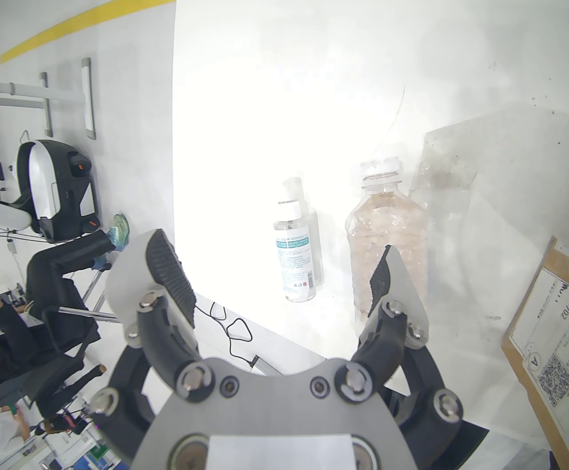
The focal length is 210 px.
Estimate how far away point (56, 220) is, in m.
1.33
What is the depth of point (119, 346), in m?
2.23
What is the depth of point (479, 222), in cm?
18.0
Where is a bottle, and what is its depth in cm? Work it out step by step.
Location: (386, 217)
Opposite edges: (350, 246), (426, 238)
Apparent size = √((426 - 350)² + (246 - 238)²) = 76 px
True size ≈ 6.2 cm
Depth = focal length · true size / apparent size = 210 · 6.2 / 76 = 17.1 cm
